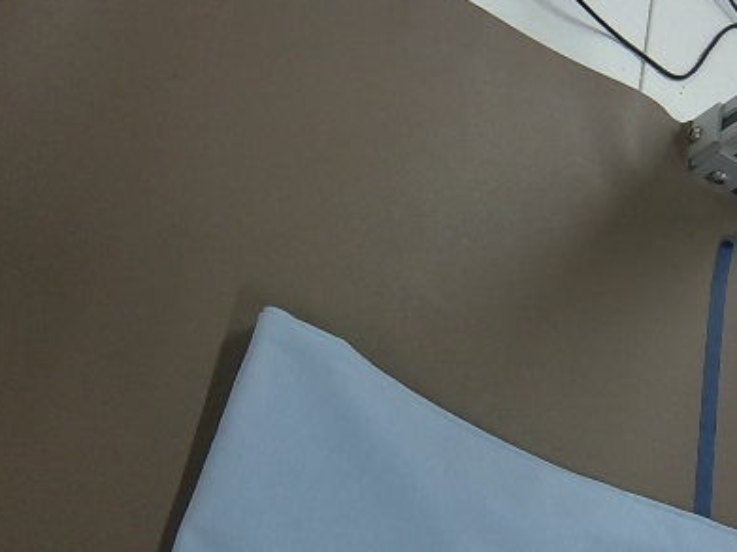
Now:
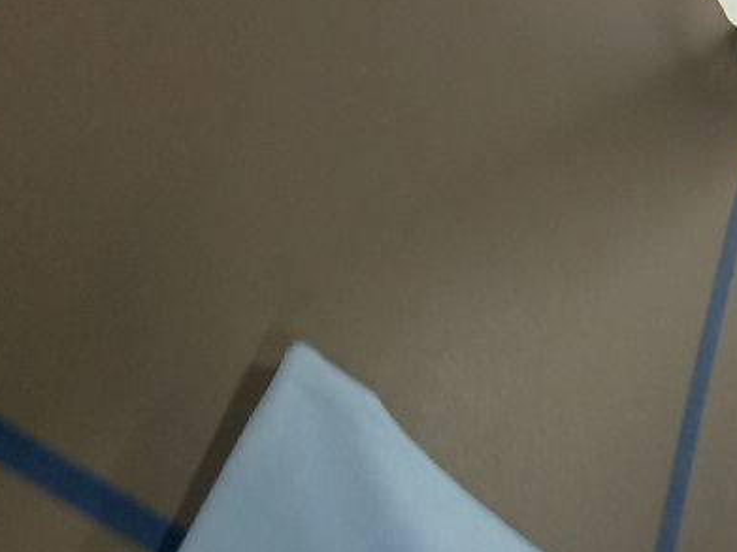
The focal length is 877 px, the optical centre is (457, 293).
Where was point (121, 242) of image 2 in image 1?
out of view
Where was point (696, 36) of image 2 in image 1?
[639, 150]
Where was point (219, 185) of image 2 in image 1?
out of view
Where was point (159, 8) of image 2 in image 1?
[49, 396]
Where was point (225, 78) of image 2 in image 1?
[139, 451]
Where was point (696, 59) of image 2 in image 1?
[645, 181]
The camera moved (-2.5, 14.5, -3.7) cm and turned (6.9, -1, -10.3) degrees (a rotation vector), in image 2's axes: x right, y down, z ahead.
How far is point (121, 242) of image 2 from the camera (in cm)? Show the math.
Match in image 1: out of view, so can't triangulate
Estimated depth ≈ 27.6 cm
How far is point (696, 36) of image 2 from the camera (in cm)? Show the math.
Match in image 1: (639, 150)
Lens distortion: small
With the camera's turn undone = (639, 150) rotated by (-6.9, 1, 10.3) degrees = (666, 292)
Parallax in y = 292 − 36 = 256 px
Pixels from centre = 292 − 293 = -1 px
Depth = (focal length × move down − pixels from centre × move ahead) / parallax = (877 × 14.5 − (-1) × (-3.7)) / 256 = (12716.5 − 3.7) / 256 = 12712.8 / 256 = 49.7 cm
